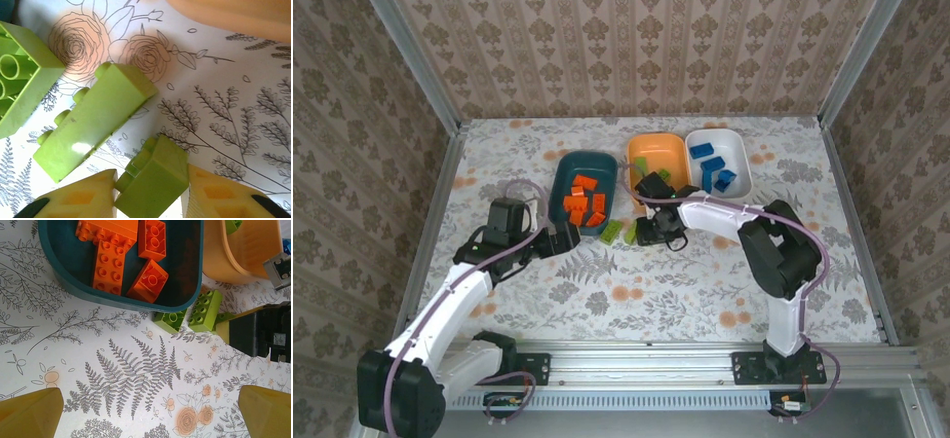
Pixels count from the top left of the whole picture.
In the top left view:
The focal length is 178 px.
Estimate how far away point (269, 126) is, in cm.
8.9
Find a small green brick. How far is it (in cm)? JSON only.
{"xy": [157, 175], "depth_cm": 7.4}
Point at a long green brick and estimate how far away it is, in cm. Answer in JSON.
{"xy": [95, 127], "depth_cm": 7.5}
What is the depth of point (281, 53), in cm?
8.2
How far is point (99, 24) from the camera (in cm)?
9.8
